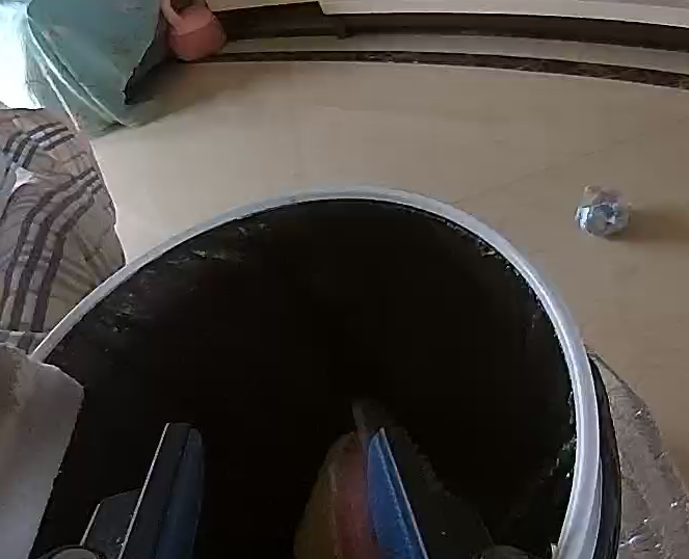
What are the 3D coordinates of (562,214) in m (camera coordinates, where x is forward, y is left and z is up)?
(0.895, -0.320, 0.093)

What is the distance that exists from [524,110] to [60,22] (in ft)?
4.051

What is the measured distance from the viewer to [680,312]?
2.310 ft

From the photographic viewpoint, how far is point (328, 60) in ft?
4.950

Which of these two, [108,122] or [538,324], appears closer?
[538,324]

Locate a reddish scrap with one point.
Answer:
[339, 531]

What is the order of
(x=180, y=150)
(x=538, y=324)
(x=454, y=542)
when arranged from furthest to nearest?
(x=180, y=150) → (x=538, y=324) → (x=454, y=542)

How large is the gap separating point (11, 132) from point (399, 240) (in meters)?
0.544

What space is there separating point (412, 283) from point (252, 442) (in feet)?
0.351

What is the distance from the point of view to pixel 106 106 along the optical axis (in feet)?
5.465

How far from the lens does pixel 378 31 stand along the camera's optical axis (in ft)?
4.834

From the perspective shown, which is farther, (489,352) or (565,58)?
(565,58)

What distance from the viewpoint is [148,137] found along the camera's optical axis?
160.4 centimetres

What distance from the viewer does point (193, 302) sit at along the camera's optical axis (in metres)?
0.243

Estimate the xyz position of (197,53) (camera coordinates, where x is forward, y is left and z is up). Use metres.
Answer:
(1.801, 0.429, 0.680)

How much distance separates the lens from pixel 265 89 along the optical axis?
5.019ft

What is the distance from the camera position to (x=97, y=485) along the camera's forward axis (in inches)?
8.91

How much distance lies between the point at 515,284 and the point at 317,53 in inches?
59.71
